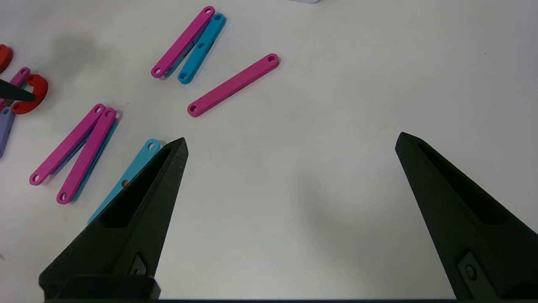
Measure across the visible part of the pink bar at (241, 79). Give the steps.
Actual size: about 12.8 cm
Edge pixels: (189, 113), (278, 57)
Size in pixels = sqrt((278 - 189)^2 + (113 - 57)^2) = 105 px
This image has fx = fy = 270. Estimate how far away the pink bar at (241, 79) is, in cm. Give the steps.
Distance = focal length * actual size / size in pixels = 270 * 12.8 / 105 = 32.9 cm
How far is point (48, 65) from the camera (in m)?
0.44
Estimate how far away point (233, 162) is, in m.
0.30
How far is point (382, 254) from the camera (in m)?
0.23
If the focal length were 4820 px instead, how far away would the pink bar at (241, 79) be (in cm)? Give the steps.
Distance = focal length * actual size / size in pixels = 4820 * 12.8 / 105 = 587.6 cm
